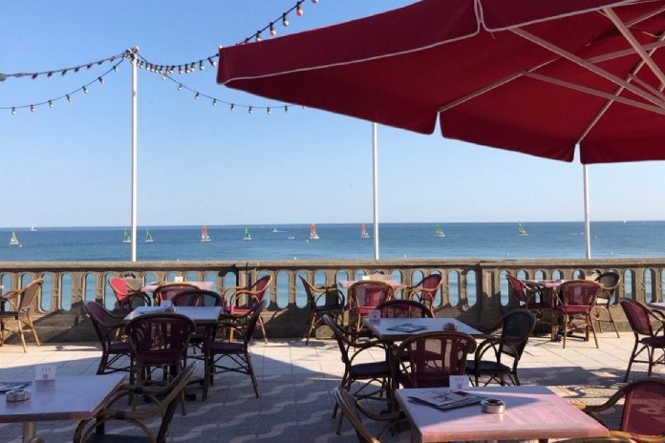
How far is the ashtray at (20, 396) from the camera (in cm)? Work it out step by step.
Edges: (5, 397), (30, 394)
Actual size ≈ 11.5 cm
Size in the image = √((30 − 5)² + (397 − 394)²) = 25 px
Focal length ≈ 680 px
Depth = focal length × actual size / size in the image = 680 × 11.5 / 25 = 312.8 cm
